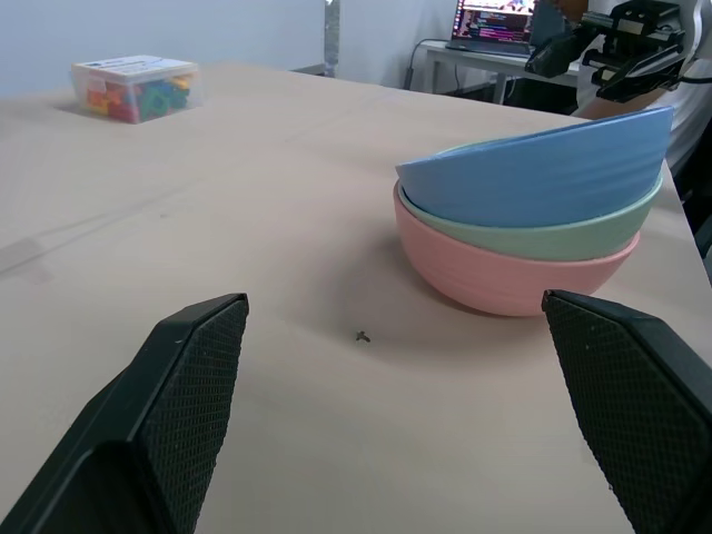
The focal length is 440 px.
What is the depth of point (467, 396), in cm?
20.3
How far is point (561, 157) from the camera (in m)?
0.178
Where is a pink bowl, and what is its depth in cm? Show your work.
Location: (493, 283)
Edge pixels: (402, 240), (606, 281)
Span in the image = sqrt((606 - 402)^2 + (281 - 240)^2) = 208 px
Physical span: about 10.6 cm
Depth = focal length * physical span / span in the image = 440 * 10.6 / 208 = 22.4 cm
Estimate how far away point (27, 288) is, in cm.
26.1
